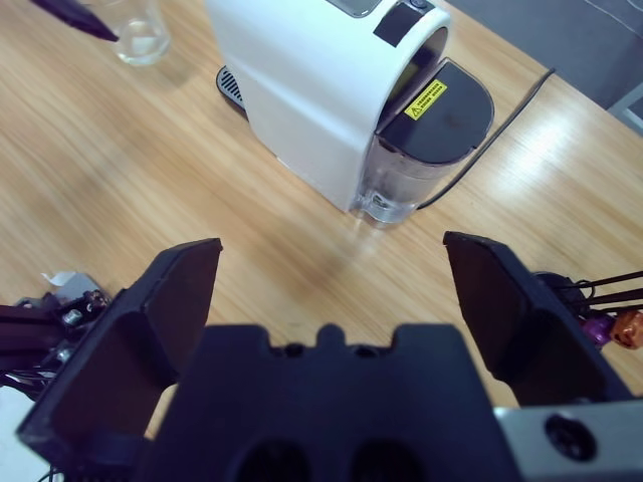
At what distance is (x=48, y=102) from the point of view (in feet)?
1.391

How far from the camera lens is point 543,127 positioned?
0.457 meters

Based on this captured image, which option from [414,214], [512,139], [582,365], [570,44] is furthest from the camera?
[570,44]

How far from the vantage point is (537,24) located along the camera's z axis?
1544 mm

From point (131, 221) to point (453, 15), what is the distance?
61.2 cm

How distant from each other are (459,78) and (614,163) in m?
0.377

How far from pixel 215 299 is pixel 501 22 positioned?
79.31 inches

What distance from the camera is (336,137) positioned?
0.891 ft

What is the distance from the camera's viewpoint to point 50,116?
0.419 metres

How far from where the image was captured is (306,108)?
27.4 cm

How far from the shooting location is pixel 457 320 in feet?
1.239

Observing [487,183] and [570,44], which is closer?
[487,183]

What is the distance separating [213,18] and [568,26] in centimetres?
216.6

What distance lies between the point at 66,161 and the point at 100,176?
0.188 feet

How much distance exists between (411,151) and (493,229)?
240 millimetres

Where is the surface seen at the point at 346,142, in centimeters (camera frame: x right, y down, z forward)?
(1.4, -10.1, 26.7)

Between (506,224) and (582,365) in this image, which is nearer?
(582,365)

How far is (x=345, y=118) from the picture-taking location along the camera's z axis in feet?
0.816

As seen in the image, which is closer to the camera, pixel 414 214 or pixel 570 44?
pixel 414 214

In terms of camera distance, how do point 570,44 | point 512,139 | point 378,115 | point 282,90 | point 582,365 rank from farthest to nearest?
point 570,44 → point 512,139 → point 282,90 → point 378,115 → point 582,365

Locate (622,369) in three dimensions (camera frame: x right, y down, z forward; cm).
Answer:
(37.6, 14.7, 37.1)

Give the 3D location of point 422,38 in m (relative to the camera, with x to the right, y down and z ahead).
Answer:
(0.062, -0.145, 0.199)

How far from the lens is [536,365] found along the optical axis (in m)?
0.076
